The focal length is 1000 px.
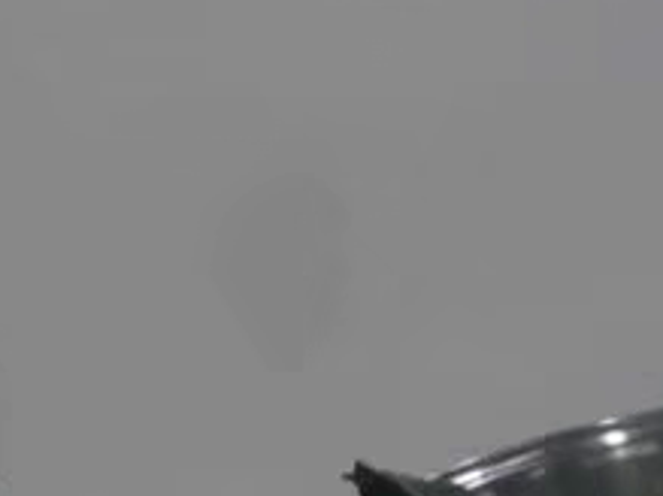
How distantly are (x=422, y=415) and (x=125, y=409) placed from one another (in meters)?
0.190

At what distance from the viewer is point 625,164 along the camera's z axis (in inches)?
27.71

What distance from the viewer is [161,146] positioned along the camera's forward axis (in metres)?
0.610

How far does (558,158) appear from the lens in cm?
69.0

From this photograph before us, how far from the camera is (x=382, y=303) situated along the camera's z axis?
655 millimetres

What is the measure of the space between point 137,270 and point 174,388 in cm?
7.7

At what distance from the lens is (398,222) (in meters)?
0.658

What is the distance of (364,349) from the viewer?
651 mm

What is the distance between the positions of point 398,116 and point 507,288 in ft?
0.432

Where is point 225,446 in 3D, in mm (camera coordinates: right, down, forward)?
(-68, 124, 625)

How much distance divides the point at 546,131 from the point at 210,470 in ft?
1.007

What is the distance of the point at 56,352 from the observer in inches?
23.34

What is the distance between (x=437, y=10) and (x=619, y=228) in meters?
0.185

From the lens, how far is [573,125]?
69.3 cm

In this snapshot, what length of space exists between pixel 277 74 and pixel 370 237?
0.119 meters

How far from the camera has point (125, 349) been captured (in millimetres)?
606

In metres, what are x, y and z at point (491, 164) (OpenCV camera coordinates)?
(0.098, -0.053, 0.676)

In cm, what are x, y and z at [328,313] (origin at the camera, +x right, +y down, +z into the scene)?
(-0.5, 4.1, 64.4)
